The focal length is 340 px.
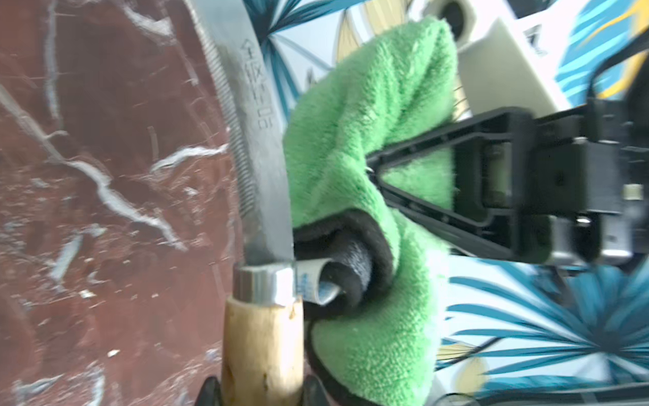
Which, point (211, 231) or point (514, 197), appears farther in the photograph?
point (211, 231)

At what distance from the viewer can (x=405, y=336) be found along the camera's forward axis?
0.444 feet

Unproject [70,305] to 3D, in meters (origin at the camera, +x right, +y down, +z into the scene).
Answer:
(-0.161, 0.061, 0.192)

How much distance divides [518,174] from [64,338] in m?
0.260

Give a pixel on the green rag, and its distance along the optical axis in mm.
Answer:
[369,114], 155 mm

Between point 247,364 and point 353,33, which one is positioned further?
point 353,33

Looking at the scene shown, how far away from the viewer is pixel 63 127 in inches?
8.82

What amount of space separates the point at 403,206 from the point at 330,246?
0.047m

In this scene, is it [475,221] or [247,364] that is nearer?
[247,364]

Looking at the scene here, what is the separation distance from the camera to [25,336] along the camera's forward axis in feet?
0.544

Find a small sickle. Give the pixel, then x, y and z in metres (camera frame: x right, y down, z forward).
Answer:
[263, 355], at (-0.014, 0.031, 0.072)

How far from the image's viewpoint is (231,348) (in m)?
0.074

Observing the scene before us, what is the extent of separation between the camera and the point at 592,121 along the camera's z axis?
0.165 meters

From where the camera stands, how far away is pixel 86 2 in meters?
0.282

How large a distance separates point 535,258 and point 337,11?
43.5cm

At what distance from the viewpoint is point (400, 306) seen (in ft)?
0.461

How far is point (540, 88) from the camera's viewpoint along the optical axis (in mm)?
190

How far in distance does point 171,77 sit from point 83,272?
230 millimetres

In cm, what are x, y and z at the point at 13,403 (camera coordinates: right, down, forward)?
(-16.2, 9.9, 15.3)
